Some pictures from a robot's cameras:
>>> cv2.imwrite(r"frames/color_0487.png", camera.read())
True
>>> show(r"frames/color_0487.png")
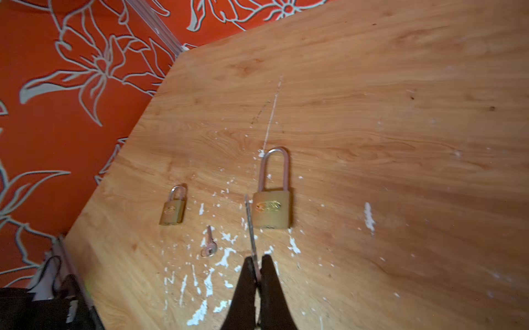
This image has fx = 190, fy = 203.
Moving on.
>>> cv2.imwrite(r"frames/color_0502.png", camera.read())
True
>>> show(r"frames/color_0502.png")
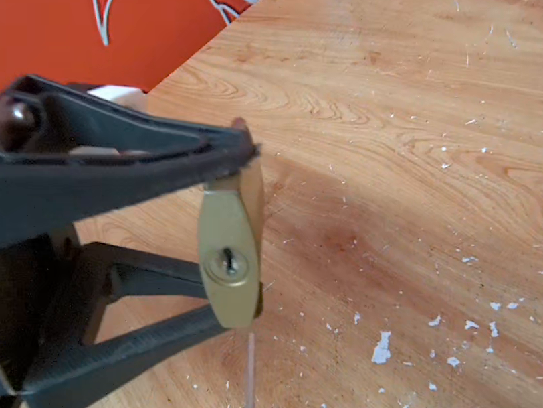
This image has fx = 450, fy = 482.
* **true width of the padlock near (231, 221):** 0.018 m
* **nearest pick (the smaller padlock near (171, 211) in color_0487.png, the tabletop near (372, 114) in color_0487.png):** The tabletop
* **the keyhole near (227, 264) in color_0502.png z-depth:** 0.132 m
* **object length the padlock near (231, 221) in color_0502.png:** 0.047 m
